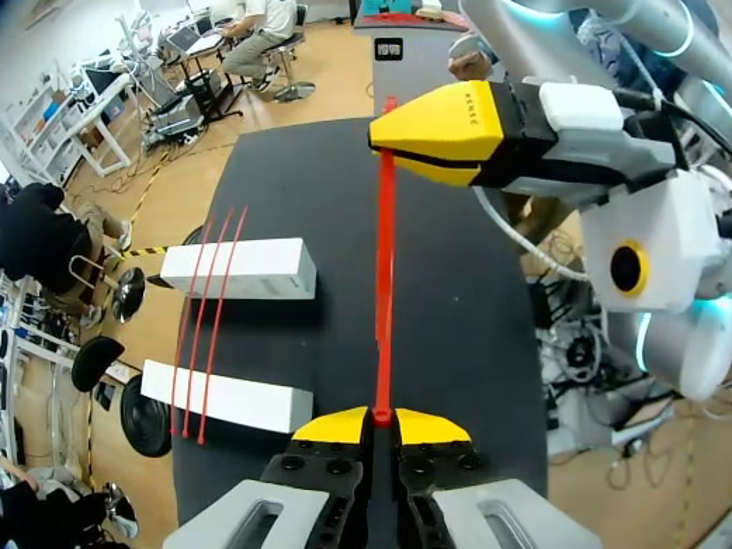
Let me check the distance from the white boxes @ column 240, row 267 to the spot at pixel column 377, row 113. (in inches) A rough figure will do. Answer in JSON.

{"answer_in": 65}

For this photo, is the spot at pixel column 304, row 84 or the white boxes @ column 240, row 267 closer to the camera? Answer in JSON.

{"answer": "white boxes @ column 240, row 267"}

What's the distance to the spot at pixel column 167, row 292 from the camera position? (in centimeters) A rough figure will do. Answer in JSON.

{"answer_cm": 148}

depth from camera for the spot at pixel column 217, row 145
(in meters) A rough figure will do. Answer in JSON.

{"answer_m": 2.00}

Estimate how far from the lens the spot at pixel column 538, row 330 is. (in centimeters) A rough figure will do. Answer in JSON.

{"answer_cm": 109}

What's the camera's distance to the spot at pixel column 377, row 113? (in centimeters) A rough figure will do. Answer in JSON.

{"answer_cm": 172}

